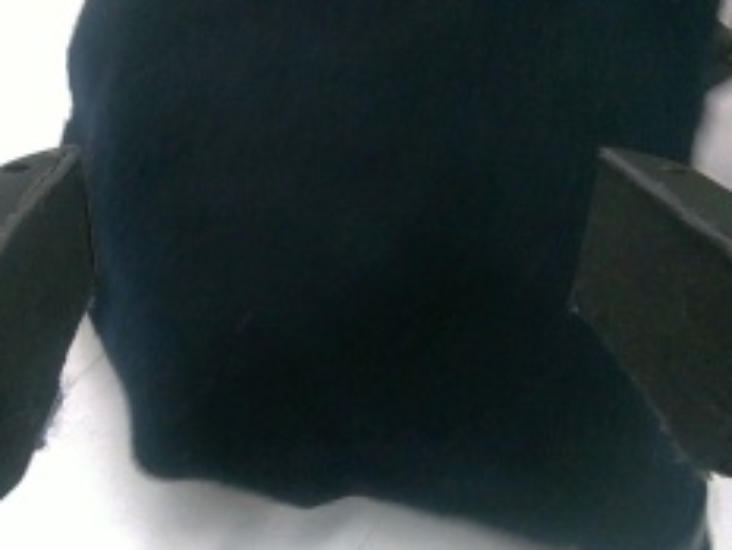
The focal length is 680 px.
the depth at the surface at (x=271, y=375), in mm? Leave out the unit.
171
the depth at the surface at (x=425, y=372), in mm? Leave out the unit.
172
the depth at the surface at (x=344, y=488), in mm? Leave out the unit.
187
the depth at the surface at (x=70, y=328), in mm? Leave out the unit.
98
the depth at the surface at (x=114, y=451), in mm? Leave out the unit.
184
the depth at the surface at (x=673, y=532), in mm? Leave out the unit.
191
